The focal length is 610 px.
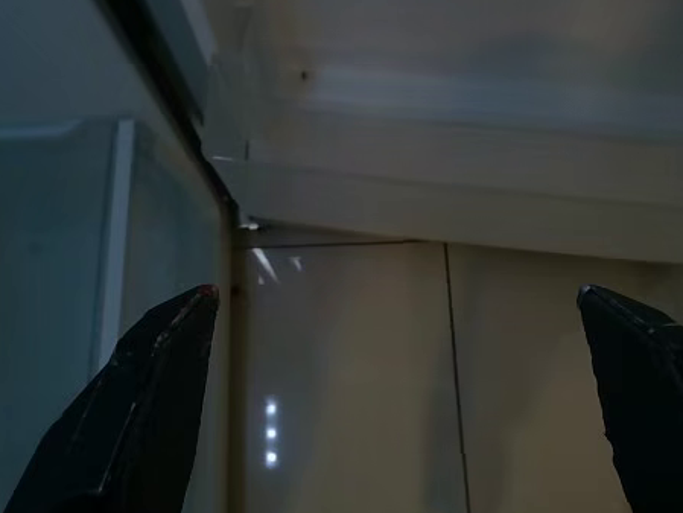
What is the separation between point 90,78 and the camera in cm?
40.4

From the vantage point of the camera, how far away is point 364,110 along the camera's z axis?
406 mm

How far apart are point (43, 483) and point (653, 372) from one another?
0.078m

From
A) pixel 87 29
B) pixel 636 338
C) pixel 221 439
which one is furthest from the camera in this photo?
pixel 221 439

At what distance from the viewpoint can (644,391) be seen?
0.086 meters

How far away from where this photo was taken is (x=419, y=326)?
715 mm

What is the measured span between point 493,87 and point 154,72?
230 mm

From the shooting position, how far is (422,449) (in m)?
0.675

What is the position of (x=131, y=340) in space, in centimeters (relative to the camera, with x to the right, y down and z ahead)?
(-3.0, 1.2, 8.6)

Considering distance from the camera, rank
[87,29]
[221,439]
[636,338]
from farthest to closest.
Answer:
[221,439] > [87,29] > [636,338]

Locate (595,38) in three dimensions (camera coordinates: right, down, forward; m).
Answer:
(0.159, -0.136, 0.370)

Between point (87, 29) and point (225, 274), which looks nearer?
point (87, 29)

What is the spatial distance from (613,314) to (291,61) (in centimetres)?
34.3

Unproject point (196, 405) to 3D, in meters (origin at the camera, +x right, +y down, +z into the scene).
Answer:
(-0.023, 0.024, 0.099)

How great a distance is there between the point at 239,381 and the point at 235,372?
0.011 metres

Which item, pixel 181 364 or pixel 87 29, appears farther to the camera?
pixel 87 29

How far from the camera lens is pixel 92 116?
43.9cm

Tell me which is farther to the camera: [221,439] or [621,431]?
[221,439]

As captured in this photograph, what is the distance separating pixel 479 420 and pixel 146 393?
2.145ft

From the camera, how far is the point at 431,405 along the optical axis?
0.688 m

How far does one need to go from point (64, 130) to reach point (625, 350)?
443mm

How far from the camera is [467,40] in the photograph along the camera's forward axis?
376 mm

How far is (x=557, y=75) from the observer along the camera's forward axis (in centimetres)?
39.8
